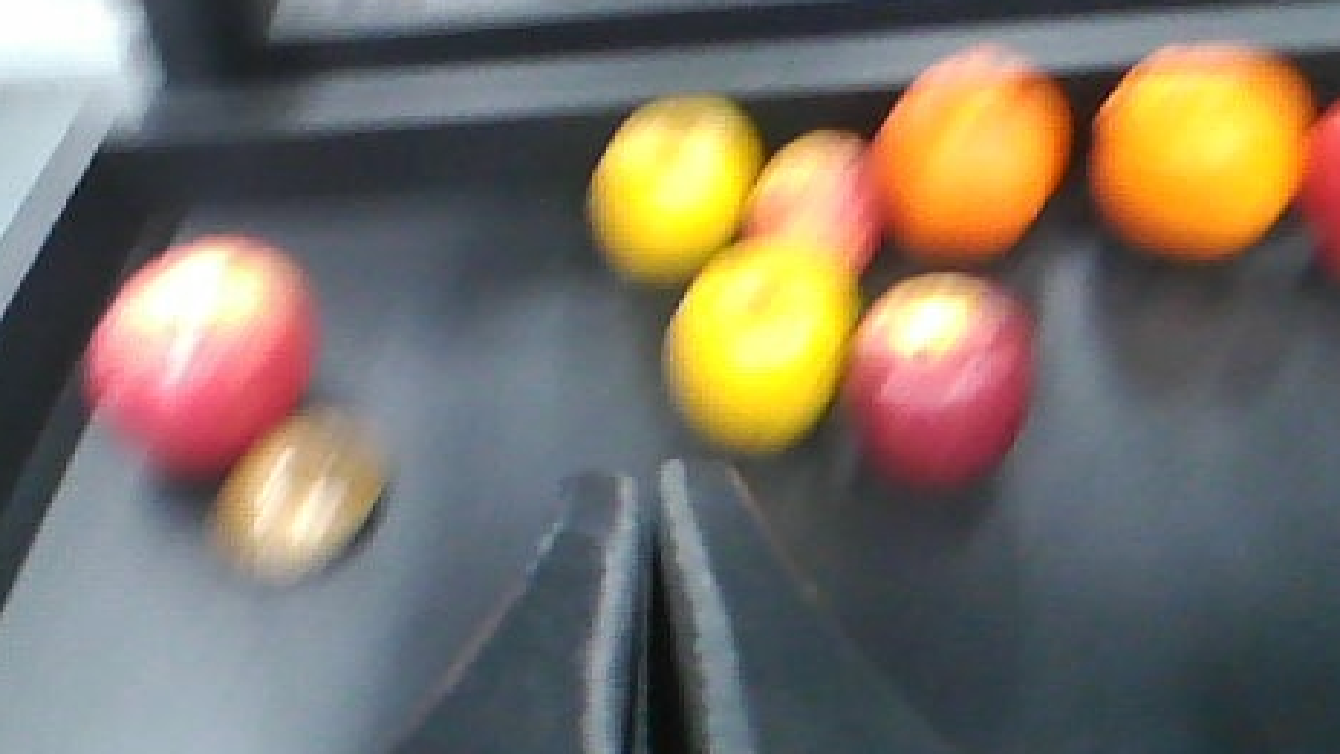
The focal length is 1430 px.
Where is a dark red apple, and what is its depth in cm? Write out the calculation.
Location: (940, 377)
Opposite edges: (851, 364), (1030, 397)
Size in the image = √((1030 − 851)² + (397 − 364)²) = 182 px
True size ≈ 7.5 cm
Depth = focal length × true size / size in the image = 1430 × 7.5 / 182 = 58.9 cm
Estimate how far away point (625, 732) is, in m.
0.092
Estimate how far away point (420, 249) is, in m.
0.793
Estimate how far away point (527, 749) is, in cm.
7.7
